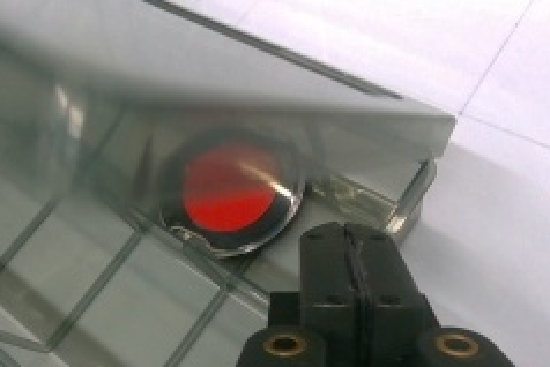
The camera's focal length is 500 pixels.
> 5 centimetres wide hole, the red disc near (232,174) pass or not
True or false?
True
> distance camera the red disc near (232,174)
Approx. 198 millimetres
